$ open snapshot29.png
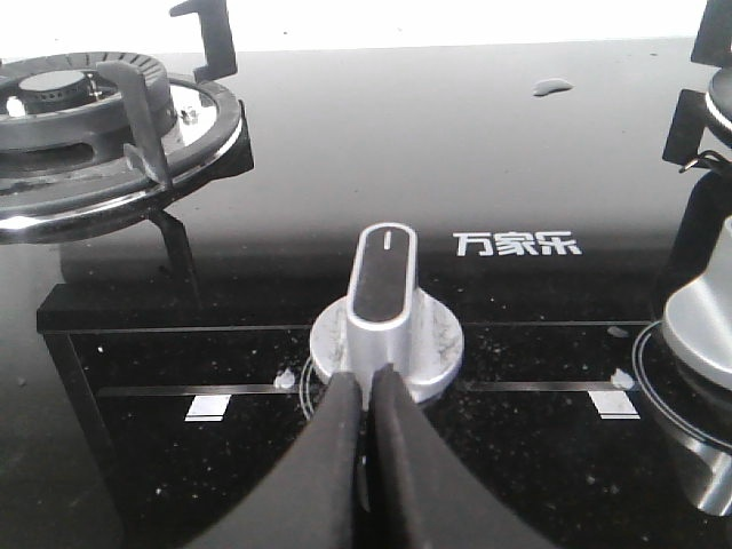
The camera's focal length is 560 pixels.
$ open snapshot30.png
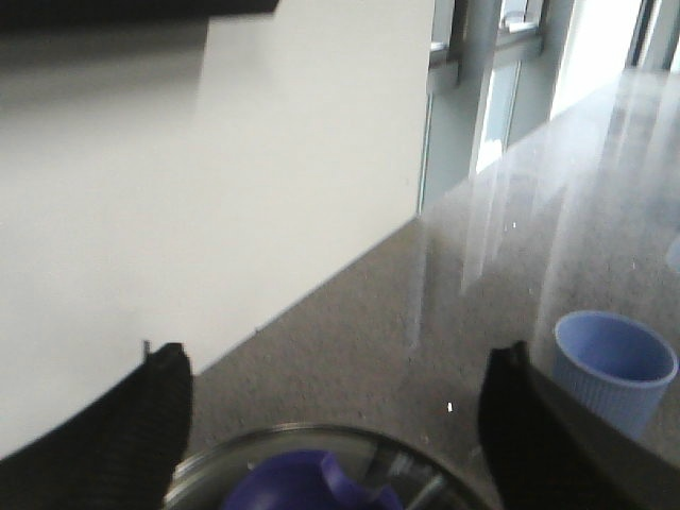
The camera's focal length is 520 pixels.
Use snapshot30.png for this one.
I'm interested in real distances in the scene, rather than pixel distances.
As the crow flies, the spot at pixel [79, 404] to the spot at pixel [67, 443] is thirty-seven centimetres.
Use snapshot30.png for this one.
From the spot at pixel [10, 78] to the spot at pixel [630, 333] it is forty-six centimetres.
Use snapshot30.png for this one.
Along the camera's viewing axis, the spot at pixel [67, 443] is seven centimetres out.
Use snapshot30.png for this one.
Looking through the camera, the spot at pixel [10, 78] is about twenty-nine centimetres away.
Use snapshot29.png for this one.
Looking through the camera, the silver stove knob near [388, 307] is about thirteen centimetres away.
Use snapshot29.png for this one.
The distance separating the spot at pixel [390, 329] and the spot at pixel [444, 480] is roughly five centimetres.
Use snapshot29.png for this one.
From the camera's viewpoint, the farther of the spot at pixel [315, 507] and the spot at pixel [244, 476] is the spot at pixel [244, 476].
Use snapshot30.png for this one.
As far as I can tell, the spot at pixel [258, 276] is fifty-two centimetres from the camera.
